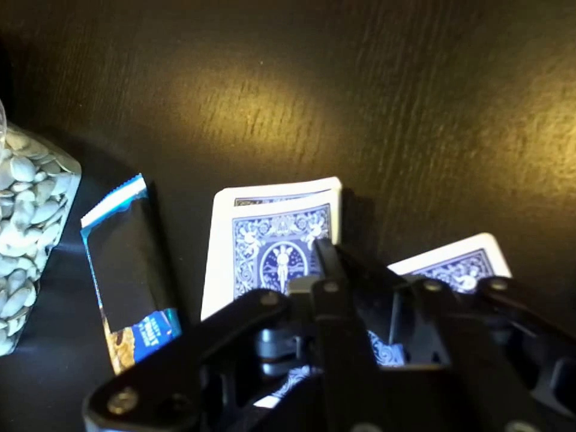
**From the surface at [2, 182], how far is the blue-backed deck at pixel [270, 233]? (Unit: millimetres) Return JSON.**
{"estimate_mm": 155}

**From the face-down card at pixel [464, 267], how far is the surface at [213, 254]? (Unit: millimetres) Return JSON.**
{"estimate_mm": 106}

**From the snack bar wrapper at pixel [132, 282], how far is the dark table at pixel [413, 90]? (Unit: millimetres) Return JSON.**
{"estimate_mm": 162}

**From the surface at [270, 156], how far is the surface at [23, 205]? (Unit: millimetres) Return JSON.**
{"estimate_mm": 150}

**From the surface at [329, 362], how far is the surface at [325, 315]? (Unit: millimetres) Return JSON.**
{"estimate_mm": 19}

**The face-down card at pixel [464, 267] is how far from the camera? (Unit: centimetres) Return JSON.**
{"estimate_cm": 16.1}

